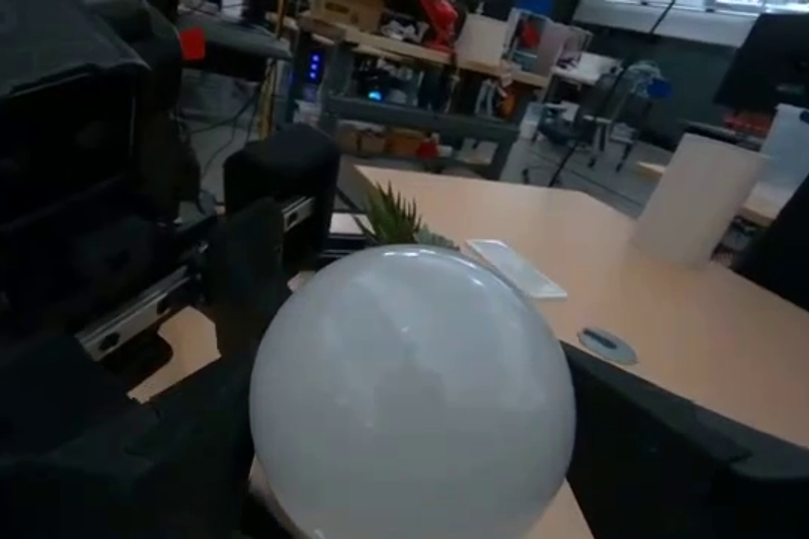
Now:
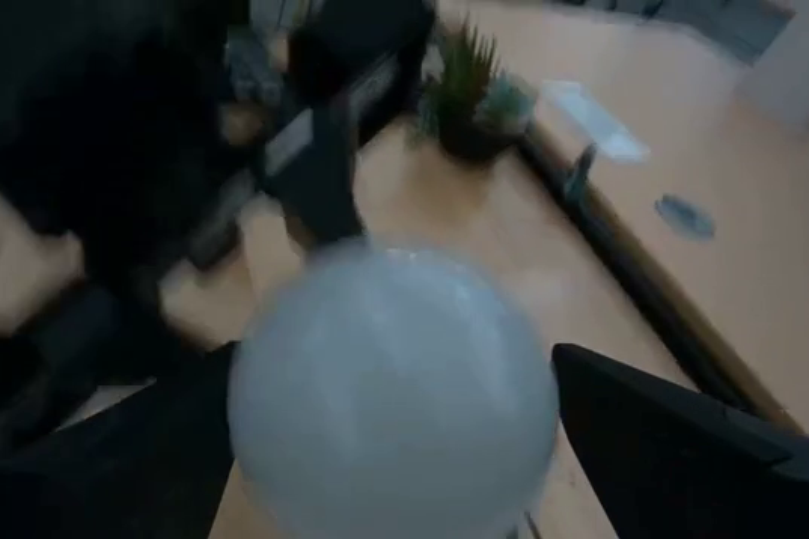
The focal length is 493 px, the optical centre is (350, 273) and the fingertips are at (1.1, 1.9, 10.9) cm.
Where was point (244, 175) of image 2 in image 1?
[179, 273]
